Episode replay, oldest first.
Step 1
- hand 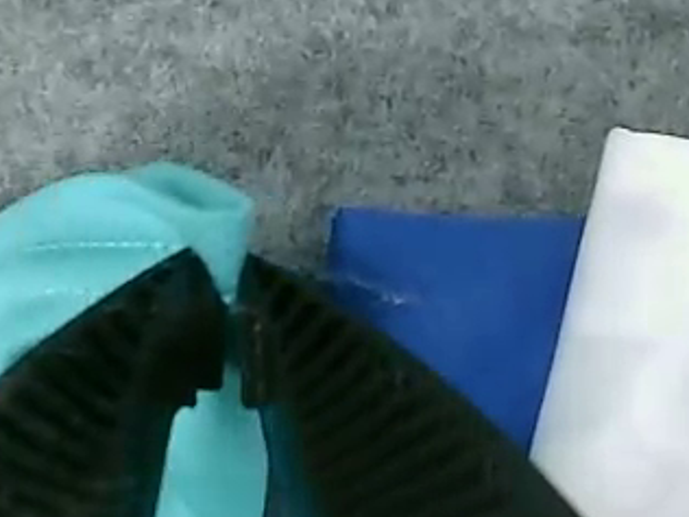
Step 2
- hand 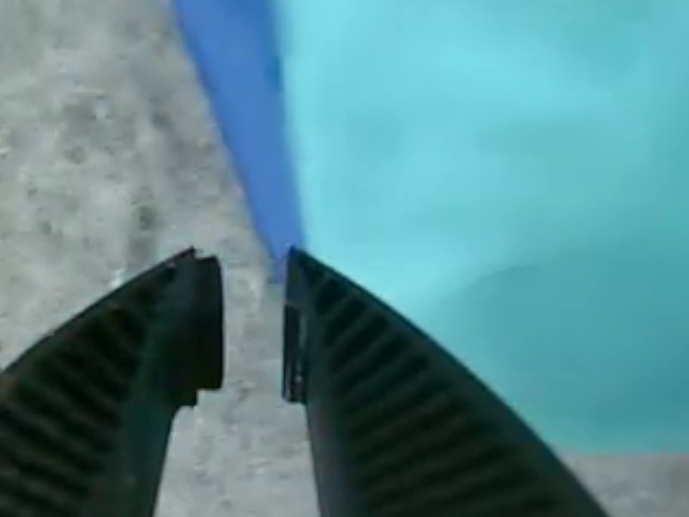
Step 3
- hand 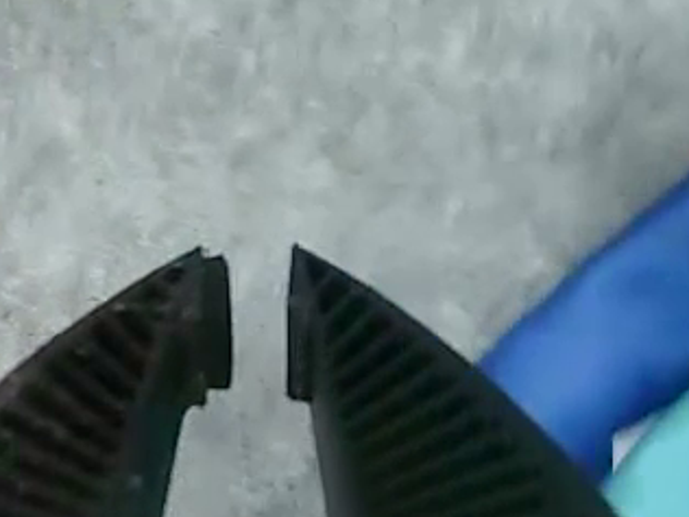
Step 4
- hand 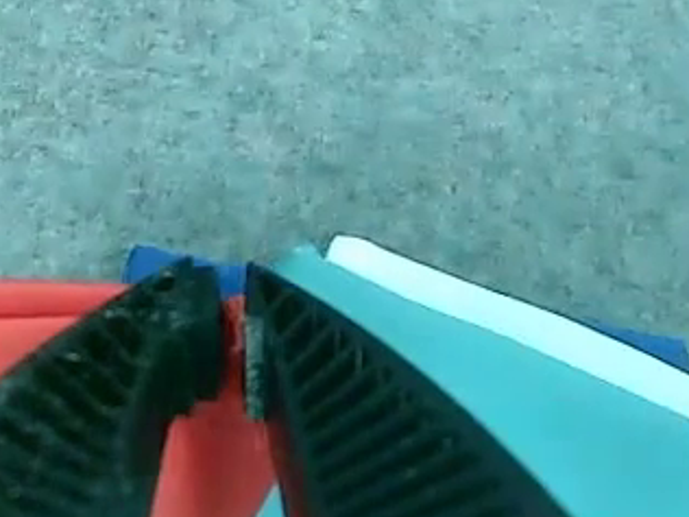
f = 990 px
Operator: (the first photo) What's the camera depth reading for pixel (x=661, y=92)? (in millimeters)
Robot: 181 millimeters
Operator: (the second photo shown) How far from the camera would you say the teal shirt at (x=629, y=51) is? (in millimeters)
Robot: 183 millimeters
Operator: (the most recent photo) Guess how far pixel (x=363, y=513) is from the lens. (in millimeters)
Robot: 95 millimeters
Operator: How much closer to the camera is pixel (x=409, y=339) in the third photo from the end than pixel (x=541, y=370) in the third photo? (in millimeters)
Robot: 120 millimeters
